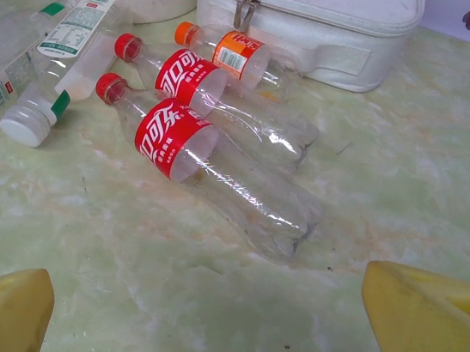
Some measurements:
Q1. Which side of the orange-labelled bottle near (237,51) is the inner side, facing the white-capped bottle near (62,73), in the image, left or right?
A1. Left.

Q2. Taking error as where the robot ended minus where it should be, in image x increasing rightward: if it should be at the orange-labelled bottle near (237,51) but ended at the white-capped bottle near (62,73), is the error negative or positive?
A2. Negative.

